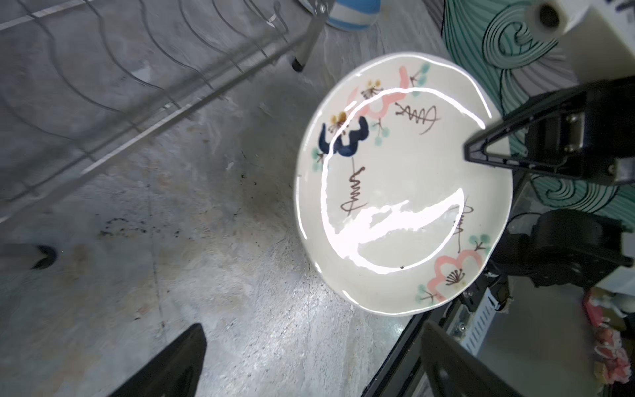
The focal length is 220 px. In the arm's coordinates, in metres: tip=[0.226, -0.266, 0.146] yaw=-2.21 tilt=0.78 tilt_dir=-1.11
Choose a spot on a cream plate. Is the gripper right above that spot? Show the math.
Cream plate: at (402, 211)
Spot straight below the gripper: (251, 288)
Error right in the image ≈ 0.108 m
Error up in the image ≈ 0.064 m
Image right, in the arm's axes = (cos(yaw), sin(yaw)) = (cos(-2.21), sin(-2.21)) = (-0.597, -0.803)
Image up, in the arm's axes = (-sin(yaw), cos(yaw)) = (0.803, -0.597)
Move = error right · image right + error up · image up = 0.108 · (-0.597, -0.803) + 0.064 · (0.803, -0.597) = (-0.013, -0.125) m
Target = tip + move = (0.226, -0.266) + (-0.013, -0.125) = (0.213, -0.391) m
Length of the move = √((-0.013)² + (-0.125)²) = 0.126 m
Lined up (within 0.02 m)? 0.126 ≥ 0.02, so no
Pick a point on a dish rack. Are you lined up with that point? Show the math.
Dish rack: at (67, 152)
Spot straight below the gripper: (251, 288)
Error right in the image ≈ -0.154 m
Error up in the image ≈ 0.108 m
Image right, in the arm's axes = (cos(yaw), sin(yaw)) = (cos(-2.21), sin(-2.21)) = (-0.597, -0.803)
Image up, in the arm's axes = (-sin(yaw), cos(yaw)) = (0.803, -0.597)
Move = error right · image right + error up · image up = -0.154 · (-0.597, -0.803) + 0.108 · (0.803, -0.597) = (0.179, 0.059) m
Target = tip + move = (0.226, -0.266) + (0.179, 0.059) = (0.405, -0.207) m
Length of the move = √(0.179² + 0.059²) = 0.188 m
Lined up (within 0.02 m)? 0.188 ≥ 0.02, so no
